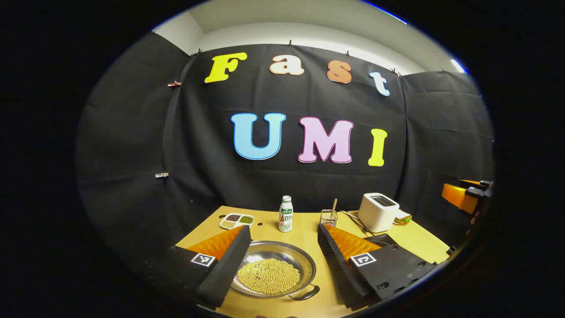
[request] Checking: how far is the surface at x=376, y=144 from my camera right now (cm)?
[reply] 78.0 cm or so.
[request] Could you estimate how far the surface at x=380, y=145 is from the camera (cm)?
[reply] Maybe 78.0 cm.
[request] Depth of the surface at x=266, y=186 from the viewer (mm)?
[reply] 825 mm.
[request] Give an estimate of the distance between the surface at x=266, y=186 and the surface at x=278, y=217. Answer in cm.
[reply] They're about 22.4 cm apart.
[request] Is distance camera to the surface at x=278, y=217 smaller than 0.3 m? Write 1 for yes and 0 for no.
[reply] 0
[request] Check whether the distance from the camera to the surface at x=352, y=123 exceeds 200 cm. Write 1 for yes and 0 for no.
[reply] 0
